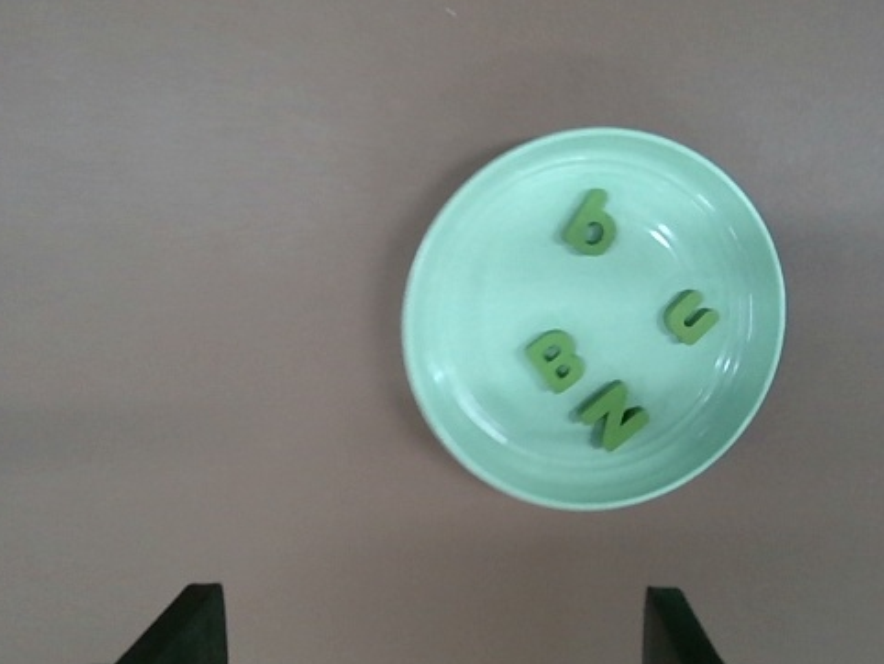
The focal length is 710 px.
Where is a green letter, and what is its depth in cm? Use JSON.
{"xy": [552, 358], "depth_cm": 38.7}
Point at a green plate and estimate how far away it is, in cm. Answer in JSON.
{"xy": [593, 299], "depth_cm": 38.9}
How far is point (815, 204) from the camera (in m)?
0.39
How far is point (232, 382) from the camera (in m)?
0.39
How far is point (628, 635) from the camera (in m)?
0.44
